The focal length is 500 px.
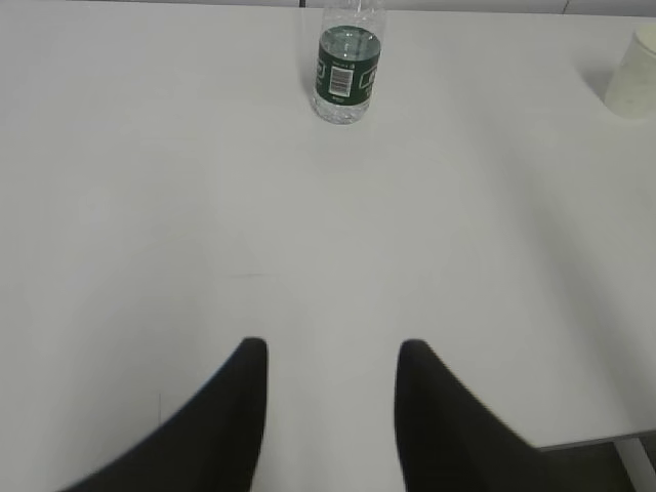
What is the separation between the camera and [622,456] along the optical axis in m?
0.376

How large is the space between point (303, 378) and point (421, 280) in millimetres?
131

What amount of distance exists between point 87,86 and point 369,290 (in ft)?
1.263

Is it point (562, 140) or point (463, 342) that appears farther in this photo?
point (562, 140)

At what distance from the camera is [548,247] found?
45.8 cm

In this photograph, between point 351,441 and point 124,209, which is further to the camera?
point 124,209

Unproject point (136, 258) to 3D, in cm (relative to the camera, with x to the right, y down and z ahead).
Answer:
(-15.9, 2.5, 42.2)

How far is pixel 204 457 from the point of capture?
0.072 meters

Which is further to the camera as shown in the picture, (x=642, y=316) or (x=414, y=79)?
(x=414, y=79)

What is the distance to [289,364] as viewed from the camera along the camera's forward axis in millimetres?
375

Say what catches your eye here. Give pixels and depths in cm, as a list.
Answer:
- bottle (346, 69): 48.7 cm
- cup (633, 74): 55.7 cm

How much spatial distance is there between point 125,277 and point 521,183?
1.240 feet

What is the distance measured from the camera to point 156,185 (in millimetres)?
474

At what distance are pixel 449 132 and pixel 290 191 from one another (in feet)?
0.632

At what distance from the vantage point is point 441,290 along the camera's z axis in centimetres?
42.3

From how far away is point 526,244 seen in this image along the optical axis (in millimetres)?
458

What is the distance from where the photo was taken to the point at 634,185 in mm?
514

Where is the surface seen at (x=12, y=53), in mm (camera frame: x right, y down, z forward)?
(-359, -200, 579)
